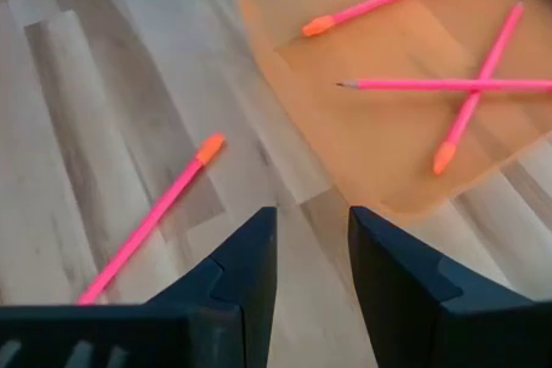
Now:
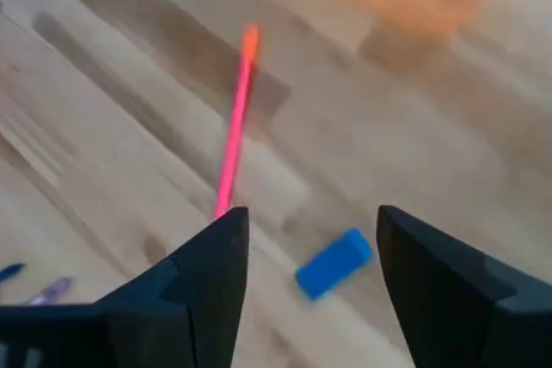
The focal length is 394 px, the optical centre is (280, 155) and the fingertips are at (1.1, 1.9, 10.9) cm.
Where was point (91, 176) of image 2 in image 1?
out of view
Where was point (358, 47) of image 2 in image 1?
[303, 202]
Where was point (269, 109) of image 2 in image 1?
[195, 220]
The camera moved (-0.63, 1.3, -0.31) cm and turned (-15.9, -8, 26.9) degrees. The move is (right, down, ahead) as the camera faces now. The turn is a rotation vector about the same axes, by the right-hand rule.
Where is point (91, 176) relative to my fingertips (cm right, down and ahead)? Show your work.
Same point in image 1: out of view, so can't triangulate
Estimated depth ≈ 30.6 cm
Right of the camera = (x - centre x) · depth / focal length = (91 - 280) · 30.6 / 394 = -14.7 cm
Down from the camera = (y - centre y) · depth / focal length = (176 - 155) · 30.6 / 394 = 1.6 cm
Offset = (right, down, depth) - fingertips = (-14.7, 1.6, 30.6) - (1.1, 1.9, 10.9) = (-15.8, -0.3, 19.7) cm
Between the fingers? no
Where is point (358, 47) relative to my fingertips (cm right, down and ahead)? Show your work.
Same point in image 1: (303, 202)
Lens distortion: small
Without the rotation = (303, 202) rotated by (15.9, 8, -26.9) degrees = (351, 66)
Parallax in y = 66 - 47 = 19 px
Pixels from centre = 66 - 155 = -89 px
Depth = (focal length · move down - pixels from centre · move ahead) / parallax = (394 · 1.3 - (-89) · (-0.31)) / 19 = (512.2 - 27.59) / 19 = 484.61 / 19 = 25.5 cm
Right of the camera = (x - centre x) · depth / focal length = (358 - 280) · 25.5 / 394 = 5.0 cm
Down from the camera = (y - centre y) · depth / focal length = (47 - 155) · 25.5 / 394 = -7.0 cm
Offset = (right, down, depth) - fingertips = (5.0, -7.0, 25.5) - (1.1, 1.9, 10.9) = (3.9, -8.9, 14.6) cm
Between the fingers? no
